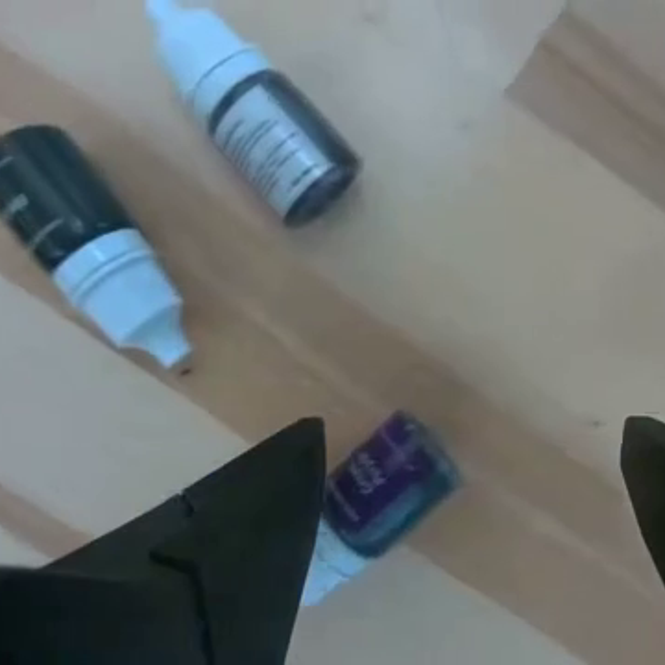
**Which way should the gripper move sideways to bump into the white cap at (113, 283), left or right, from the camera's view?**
Left

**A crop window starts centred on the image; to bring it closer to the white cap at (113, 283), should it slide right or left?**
Left

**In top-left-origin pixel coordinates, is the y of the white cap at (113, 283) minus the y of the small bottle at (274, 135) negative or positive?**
Positive

